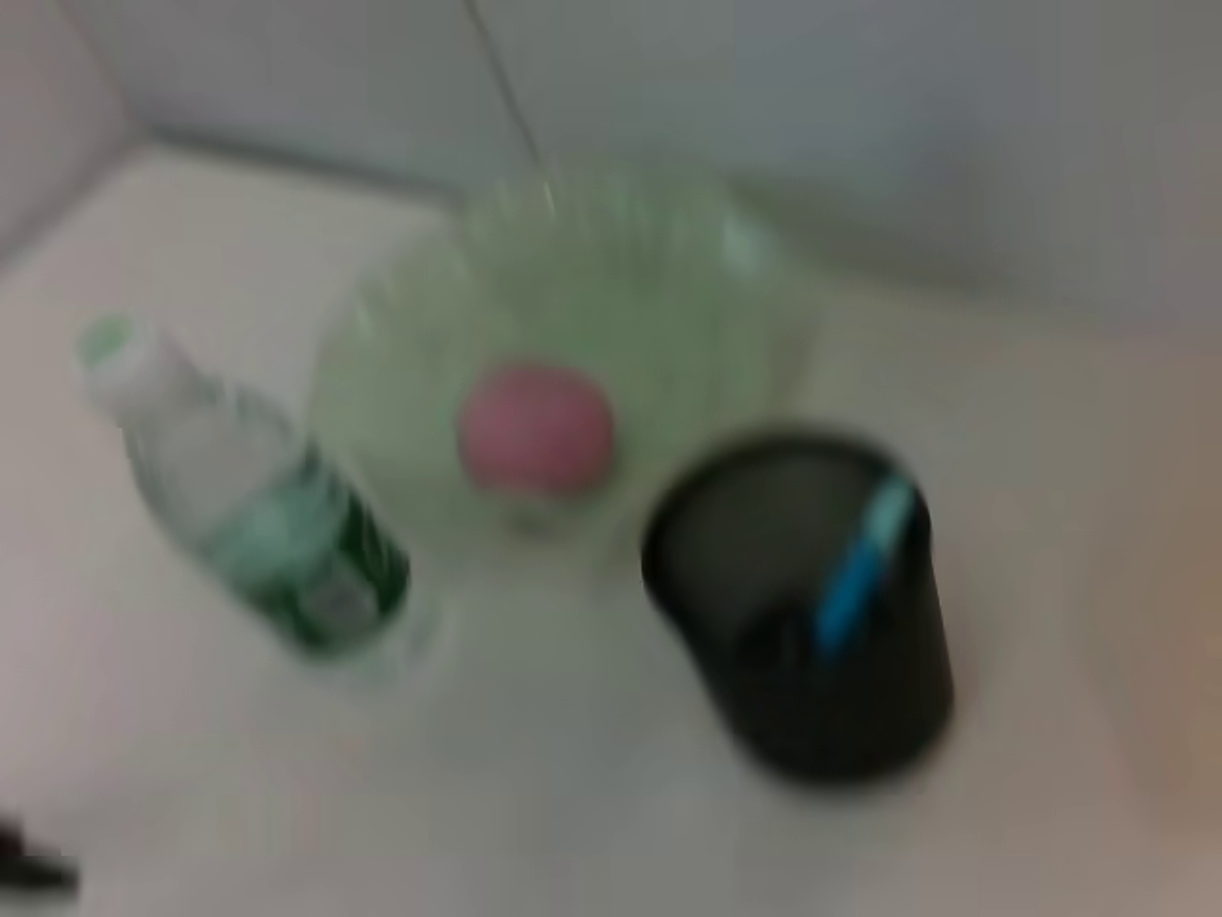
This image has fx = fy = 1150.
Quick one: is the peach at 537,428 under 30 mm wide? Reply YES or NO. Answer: NO
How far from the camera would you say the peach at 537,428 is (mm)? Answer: 458
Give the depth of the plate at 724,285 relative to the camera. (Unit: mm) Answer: 507
